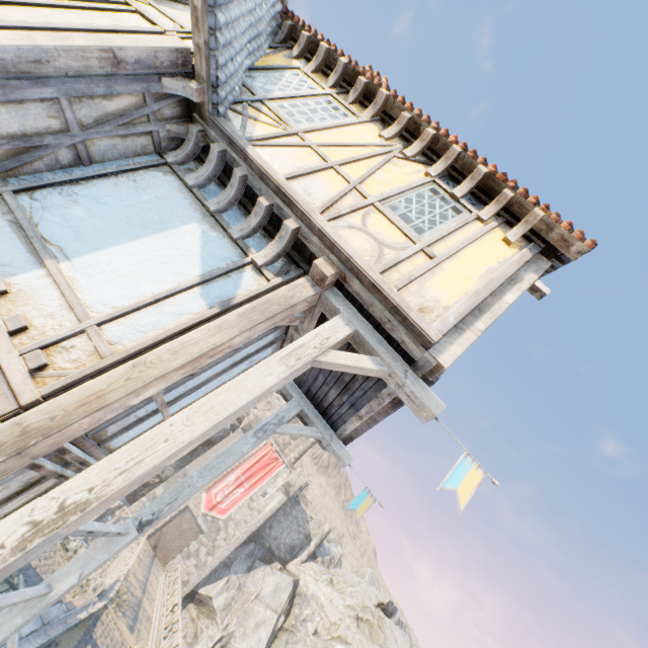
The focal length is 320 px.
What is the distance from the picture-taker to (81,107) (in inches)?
141

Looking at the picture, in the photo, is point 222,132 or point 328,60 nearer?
point 222,132

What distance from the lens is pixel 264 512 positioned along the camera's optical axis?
109ft

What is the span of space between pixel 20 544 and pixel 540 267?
6.01m

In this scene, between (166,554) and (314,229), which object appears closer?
(314,229)

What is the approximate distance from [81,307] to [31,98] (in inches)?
87.9

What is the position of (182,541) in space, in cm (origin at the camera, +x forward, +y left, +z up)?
(2989, 1303, -2004)

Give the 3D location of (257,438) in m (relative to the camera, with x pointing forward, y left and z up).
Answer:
(5.27, 1.08, -1.87)

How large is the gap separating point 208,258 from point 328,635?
39.0m

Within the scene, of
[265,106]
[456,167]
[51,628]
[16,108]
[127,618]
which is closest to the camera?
[16,108]

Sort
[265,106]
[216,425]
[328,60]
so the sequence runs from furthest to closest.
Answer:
[328,60] > [265,106] > [216,425]

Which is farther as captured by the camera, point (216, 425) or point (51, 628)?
point (51, 628)

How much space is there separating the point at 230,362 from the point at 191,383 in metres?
0.58

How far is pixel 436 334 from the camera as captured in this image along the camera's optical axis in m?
3.21

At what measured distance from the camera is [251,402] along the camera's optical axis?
2.86 metres

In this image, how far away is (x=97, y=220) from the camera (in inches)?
142

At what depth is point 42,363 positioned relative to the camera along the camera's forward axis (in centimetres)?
265

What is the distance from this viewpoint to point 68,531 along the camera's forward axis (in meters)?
2.16

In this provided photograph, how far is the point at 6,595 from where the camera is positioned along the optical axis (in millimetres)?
2945

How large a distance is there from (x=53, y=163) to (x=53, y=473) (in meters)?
3.39

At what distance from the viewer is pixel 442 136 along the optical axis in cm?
502

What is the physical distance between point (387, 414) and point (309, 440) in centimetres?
4098

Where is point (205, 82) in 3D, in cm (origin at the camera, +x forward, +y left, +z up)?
(392, 144, 292)
